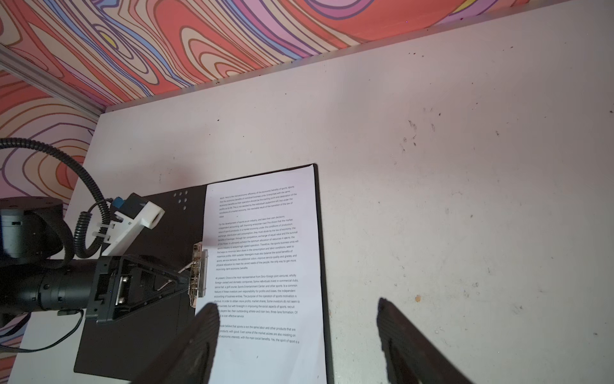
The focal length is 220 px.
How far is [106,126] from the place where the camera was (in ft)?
1.984

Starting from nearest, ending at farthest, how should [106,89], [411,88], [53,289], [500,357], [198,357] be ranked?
[198,357] → [500,357] → [53,289] → [411,88] → [106,89]

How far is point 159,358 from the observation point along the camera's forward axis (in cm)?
6.5

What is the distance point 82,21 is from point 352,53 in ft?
1.759

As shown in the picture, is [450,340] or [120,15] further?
[120,15]

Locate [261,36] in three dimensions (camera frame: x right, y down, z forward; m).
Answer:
(-0.067, -0.286, 0.426)

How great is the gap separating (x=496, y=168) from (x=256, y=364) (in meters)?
0.397

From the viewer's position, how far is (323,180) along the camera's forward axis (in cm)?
34.4

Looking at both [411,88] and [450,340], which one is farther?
[411,88]

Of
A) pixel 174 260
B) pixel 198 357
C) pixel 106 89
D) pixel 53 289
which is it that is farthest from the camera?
pixel 106 89

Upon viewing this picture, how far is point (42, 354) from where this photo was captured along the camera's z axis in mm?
436

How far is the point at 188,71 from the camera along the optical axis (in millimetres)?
518

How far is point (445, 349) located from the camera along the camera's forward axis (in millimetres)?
240

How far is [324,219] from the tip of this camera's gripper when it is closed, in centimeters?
23.6

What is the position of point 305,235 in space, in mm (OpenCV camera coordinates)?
(16, 63, 328)

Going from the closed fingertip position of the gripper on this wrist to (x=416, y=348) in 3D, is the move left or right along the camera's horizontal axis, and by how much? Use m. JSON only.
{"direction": "right", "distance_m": 0.038}

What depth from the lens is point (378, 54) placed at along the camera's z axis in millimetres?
378

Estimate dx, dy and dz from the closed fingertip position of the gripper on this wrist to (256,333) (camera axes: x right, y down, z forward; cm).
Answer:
(-5.4, 14.0, 21.2)

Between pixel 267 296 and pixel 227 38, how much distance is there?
0.460 metres

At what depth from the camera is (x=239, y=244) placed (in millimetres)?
358

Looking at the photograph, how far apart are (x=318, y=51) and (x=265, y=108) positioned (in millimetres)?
156

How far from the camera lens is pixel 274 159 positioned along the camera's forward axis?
0.387 meters

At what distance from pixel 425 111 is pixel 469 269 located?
8.27 inches

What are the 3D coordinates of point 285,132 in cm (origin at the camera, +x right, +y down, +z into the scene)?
(-1.9, -10.1, 39.6)

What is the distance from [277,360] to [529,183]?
37.9cm

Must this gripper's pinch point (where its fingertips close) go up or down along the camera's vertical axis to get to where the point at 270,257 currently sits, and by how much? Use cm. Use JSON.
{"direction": "down", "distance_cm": 4.6}
